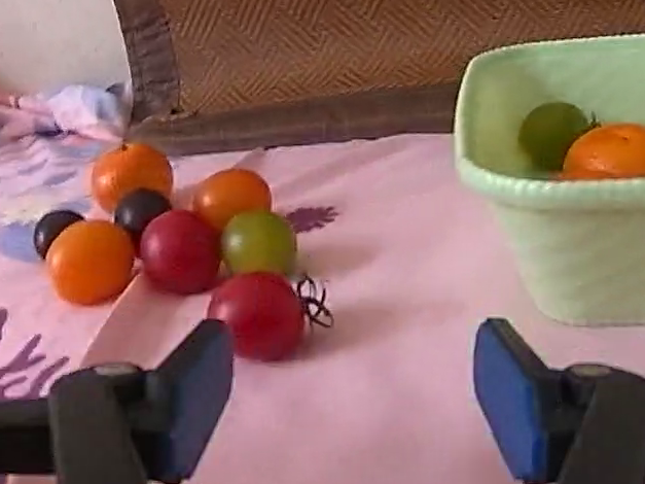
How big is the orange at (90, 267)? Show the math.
True size ≈ 3.1 cm
Endpoints: (90, 220), (90, 305)
Size in pixels = 305 − 220 = 85 px
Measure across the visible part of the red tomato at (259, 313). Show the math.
True size ≈ 2.9 cm
Endpoints: (232, 277), (290, 354)
Size in pixels = √((290 − 232)² + (354 − 277)²) = 96 px
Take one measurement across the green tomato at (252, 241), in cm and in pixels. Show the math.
True size ≈ 2.7 cm
Endpoints: (221, 241), (296, 243)
Size in pixels = √((296 − 221)² + (243 − 241)²) = 75 px
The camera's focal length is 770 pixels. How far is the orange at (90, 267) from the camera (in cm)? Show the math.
Distance = focal length × true size ÷ size in pixels = 770 × 3.1 ÷ 85 = 28.1 cm
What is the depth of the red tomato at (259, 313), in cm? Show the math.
Distance = focal length × true size ÷ size in pixels = 770 × 2.9 ÷ 96 = 23.3 cm
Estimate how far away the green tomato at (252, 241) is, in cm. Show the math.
Distance = focal length × true size ÷ size in pixels = 770 × 2.7 ÷ 75 = 27.7 cm
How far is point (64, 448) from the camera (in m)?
0.074
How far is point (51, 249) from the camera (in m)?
0.274
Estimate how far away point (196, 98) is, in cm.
51.9
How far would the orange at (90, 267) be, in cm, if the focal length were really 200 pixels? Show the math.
Distance = focal length × true size ÷ size in pixels = 200 × 3.1 ÷ 85 = 7.3 cm
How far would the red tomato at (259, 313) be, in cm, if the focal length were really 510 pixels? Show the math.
Distance = focal length × true size ÷ size in pixels = 510 × 2.9 ÷ 96 = 15.4 cm
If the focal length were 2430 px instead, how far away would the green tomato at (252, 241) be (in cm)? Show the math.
Distance = focal length × true size ÷ size in pixels = 2430 × 2.7 ÷ 75 = 87.5 cm
